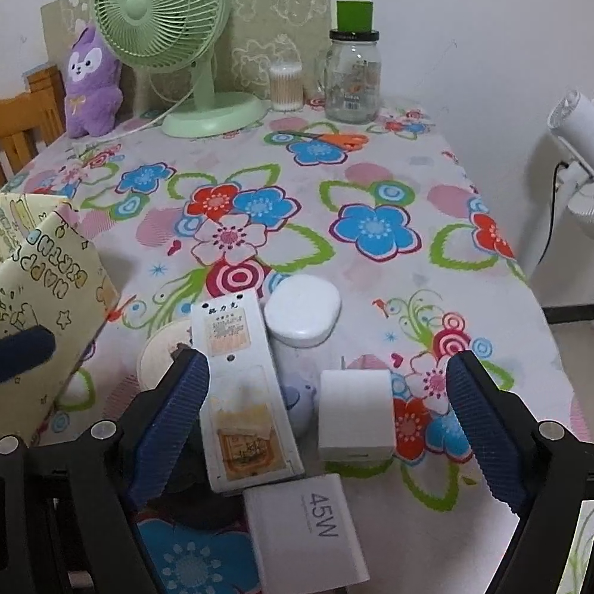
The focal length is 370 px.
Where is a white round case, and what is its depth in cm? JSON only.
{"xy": [302, 313], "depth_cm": 23.3}
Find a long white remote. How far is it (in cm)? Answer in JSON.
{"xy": [241, 397], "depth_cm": 17.0}
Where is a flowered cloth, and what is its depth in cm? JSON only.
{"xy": [371, 226], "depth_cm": 32.8}
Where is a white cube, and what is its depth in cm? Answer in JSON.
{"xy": [357, 414], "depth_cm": 17.3}
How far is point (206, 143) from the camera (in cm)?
47.3
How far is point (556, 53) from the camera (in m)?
0.54
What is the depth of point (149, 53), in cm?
38.7
